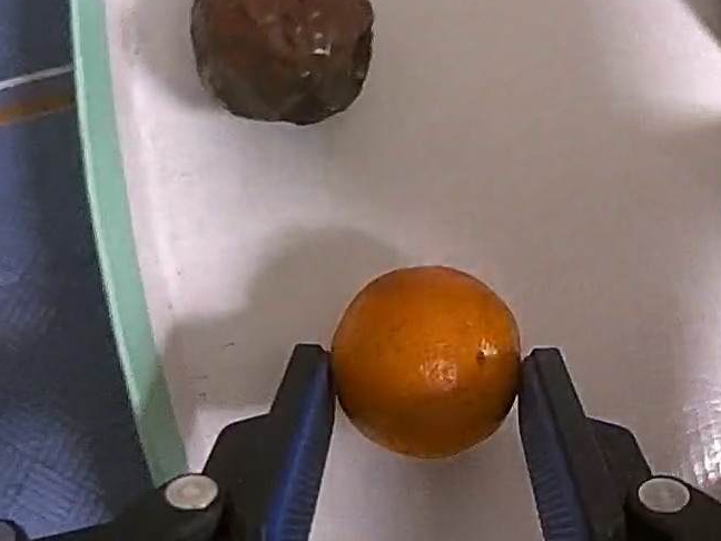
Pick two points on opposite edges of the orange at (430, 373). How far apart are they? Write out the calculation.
Actual span: about 3.4 cm
Endpoints: (409, 267), (447, 457)
Apparent span = sqrt((447 - 409)^2 + (457 - 267)^2) = 194 px
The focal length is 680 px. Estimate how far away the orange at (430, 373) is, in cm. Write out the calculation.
Distance = focal length * actual span / apparent span = 680 * 3.4 / 194 = 11.9 cm
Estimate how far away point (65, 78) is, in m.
0.14
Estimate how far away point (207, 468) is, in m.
0.09
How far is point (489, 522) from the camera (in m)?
0.14
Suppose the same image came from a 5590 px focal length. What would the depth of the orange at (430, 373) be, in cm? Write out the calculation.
Distance = focal length * actual span / apparent span = 5590 * 3.4 / 194 = 98.0 cm
